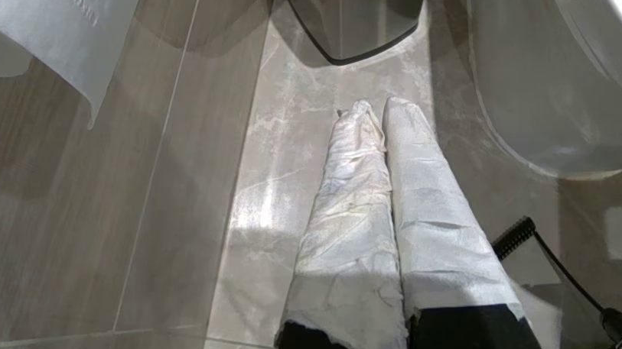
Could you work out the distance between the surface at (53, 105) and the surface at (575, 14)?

37.8 cm

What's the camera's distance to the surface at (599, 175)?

71.7 cm

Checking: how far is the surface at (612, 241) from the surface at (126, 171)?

66.2 cm

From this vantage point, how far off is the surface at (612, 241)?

70.1 cm

